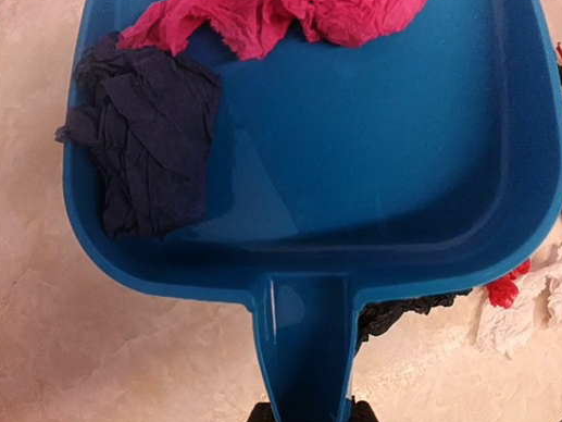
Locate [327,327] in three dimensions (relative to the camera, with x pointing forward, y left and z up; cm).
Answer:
(7.6, -0.9, -2.4)

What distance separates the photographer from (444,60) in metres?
0.09

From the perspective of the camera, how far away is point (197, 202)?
0.08 metres

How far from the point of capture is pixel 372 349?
0.691 feet

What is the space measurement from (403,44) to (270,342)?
78 mm

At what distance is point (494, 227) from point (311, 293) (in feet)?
0.15

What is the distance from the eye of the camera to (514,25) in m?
0.08

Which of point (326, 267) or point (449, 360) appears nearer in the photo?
point (326, 267)

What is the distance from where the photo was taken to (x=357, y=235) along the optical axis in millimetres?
91

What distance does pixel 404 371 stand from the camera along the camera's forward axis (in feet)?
0.69

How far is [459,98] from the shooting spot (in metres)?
0.09

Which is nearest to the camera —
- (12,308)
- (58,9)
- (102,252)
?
(102,252)

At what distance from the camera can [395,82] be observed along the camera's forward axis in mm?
89

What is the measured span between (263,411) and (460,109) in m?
0.09

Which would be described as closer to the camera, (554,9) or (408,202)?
(408,202)

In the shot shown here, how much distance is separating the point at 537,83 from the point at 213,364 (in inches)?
7.93

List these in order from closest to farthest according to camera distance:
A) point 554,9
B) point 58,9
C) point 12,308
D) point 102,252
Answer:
point 102,252
point 12,308
point 58,9
point 554,9

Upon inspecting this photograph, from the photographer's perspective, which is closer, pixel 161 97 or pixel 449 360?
pixel 161 97

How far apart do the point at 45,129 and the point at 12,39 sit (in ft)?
0.33

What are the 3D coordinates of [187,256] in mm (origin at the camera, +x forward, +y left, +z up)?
(93, 23, -11)

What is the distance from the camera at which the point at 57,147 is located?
0.22 metres

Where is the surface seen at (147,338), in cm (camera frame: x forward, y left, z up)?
(20.4, 7.8, -7.2)

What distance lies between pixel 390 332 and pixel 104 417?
0.18m
